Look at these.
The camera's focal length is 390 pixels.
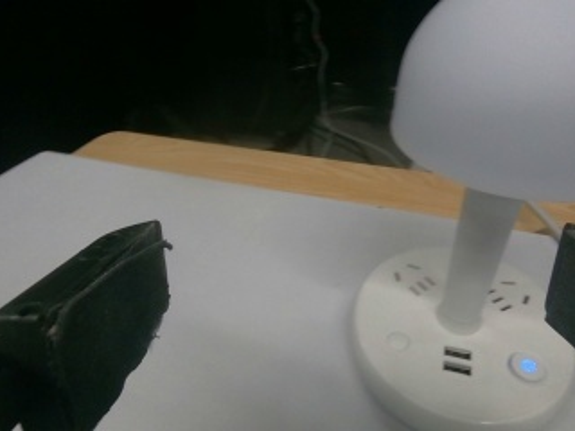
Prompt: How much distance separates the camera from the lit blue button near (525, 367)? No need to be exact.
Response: 182 millimeters

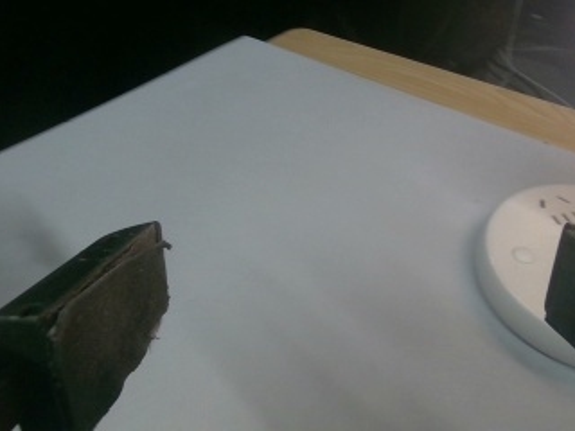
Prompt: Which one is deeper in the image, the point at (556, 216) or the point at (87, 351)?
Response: the point at (556, 216)

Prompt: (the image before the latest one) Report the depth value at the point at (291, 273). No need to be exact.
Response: 289 millimeters

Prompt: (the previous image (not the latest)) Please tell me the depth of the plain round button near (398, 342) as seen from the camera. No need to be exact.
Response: 203 millimeters

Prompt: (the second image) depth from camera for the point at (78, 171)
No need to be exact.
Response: 369 millimeters

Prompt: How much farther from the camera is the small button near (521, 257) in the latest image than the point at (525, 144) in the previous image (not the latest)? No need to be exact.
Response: 101 millimeters

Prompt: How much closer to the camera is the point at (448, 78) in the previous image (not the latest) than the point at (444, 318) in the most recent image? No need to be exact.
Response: 106 millimeters

